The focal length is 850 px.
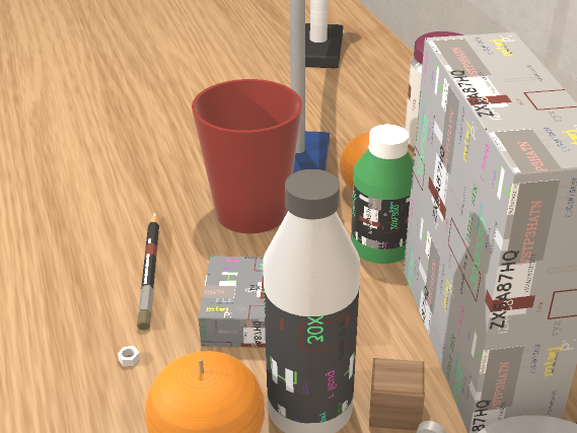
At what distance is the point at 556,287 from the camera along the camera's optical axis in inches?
18.88

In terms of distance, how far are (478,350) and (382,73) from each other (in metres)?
0.513

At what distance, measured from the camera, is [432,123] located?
562 mm

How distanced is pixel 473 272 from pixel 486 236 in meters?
0.036

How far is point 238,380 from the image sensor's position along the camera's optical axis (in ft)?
1.660

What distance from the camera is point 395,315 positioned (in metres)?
0.639

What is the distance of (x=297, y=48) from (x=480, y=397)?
35.0 centimetres

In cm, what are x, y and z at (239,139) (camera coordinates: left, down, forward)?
(3.7, -5.9, 65.4)

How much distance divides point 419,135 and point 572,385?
0.665 feet

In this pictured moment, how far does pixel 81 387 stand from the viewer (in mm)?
585

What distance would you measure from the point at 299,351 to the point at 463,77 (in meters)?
0.192

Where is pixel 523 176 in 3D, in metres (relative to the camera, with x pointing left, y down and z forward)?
(-0.120, -0.020, 0.429)

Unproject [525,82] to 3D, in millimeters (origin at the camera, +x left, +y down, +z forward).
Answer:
(-143, -81, 508)

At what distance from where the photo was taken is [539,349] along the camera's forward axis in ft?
1.668

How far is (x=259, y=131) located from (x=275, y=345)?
0.652 ft

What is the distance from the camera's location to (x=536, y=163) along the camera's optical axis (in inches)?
17.12

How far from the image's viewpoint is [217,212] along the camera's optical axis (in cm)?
72.8

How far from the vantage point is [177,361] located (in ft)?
1.702
